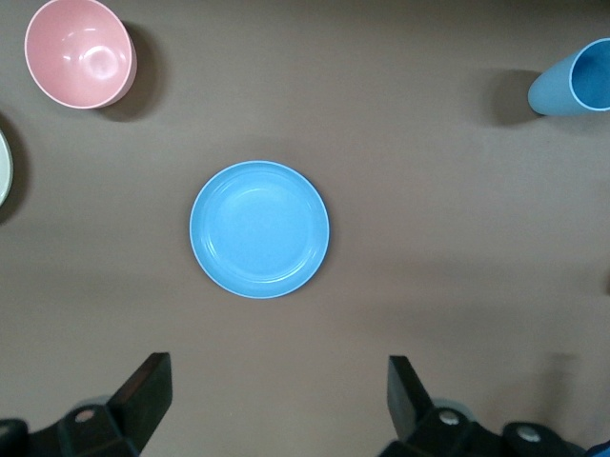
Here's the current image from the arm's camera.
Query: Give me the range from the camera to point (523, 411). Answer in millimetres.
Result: about 585 millimetres
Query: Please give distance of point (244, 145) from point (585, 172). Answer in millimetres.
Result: about 495 millimetres
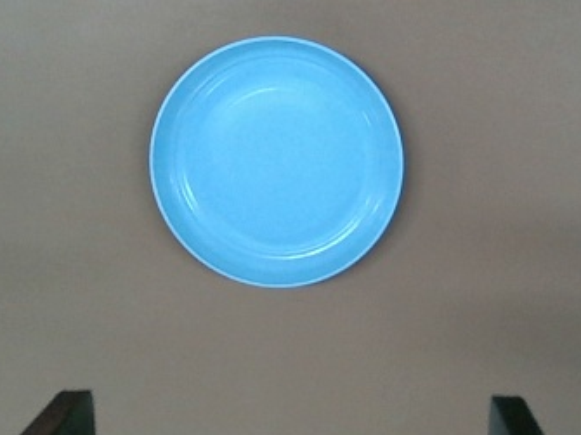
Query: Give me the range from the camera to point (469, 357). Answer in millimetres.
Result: about 568 millimetres
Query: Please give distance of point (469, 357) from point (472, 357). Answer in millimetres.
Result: about 3 millimetres
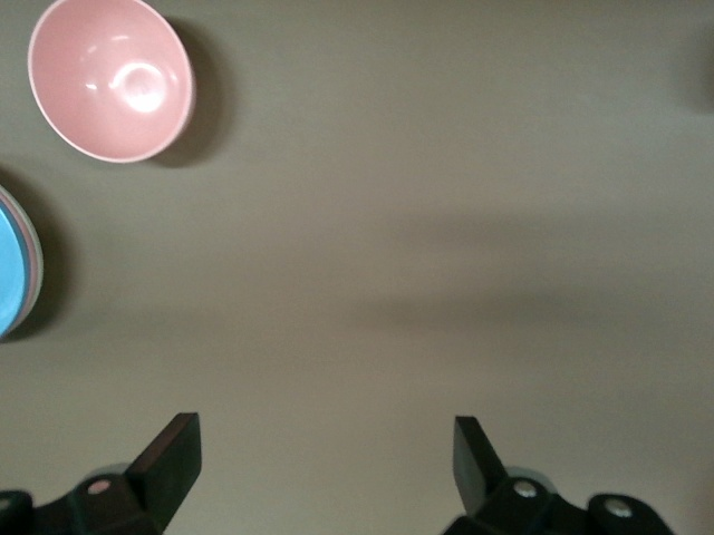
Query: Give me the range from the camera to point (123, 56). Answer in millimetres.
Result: about 389 millimetres
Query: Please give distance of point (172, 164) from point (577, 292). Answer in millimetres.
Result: about 440 millimetres
